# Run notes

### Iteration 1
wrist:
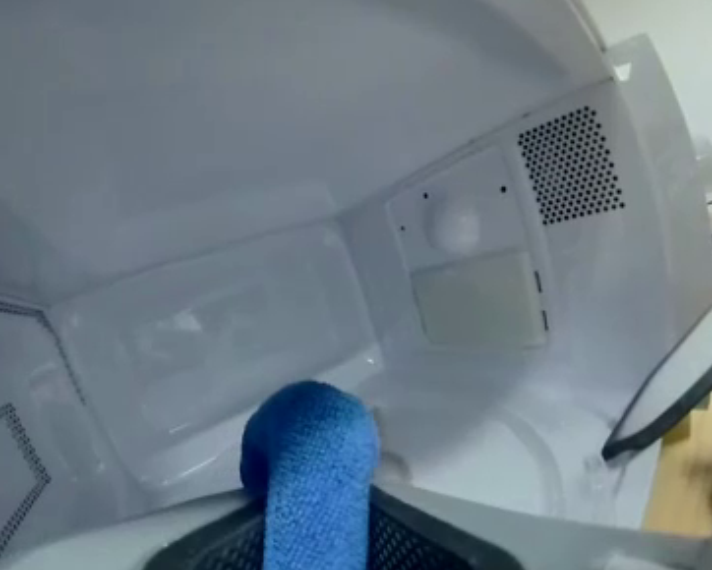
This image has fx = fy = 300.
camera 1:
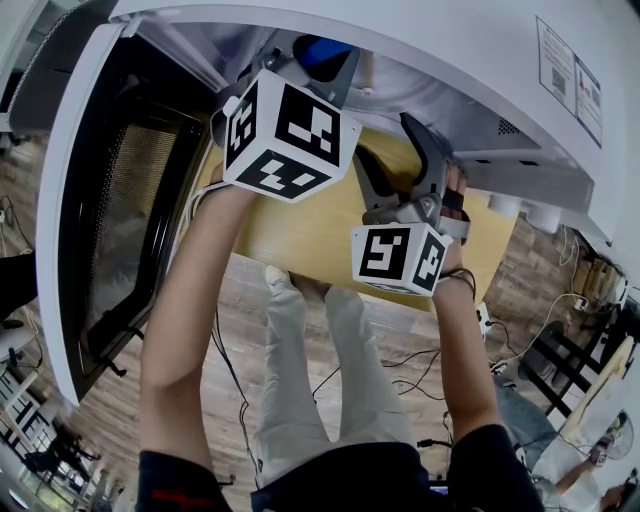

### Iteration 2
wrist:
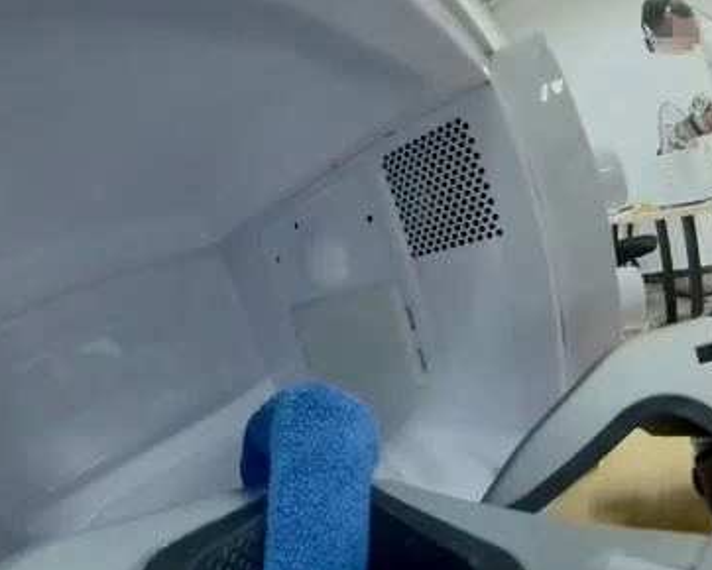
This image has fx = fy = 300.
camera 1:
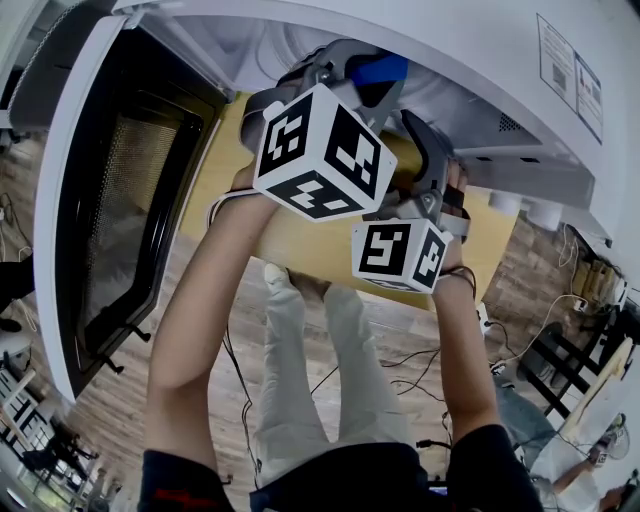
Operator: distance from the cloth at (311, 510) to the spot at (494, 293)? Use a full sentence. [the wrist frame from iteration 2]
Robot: The segment joining the cloth at (311, 510) and the spot at (494, 293) has a length of 12.3 cm.
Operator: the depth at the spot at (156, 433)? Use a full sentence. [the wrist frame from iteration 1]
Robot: The distance between the lens and the spot at (156, 433) is 20.3 cm.
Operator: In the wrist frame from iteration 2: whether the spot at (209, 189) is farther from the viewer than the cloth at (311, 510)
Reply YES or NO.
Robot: YES.
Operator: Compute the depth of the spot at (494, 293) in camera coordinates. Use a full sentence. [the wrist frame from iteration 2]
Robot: The z-distance from the camera to the spot at (494, 293) is 14.0 cm.
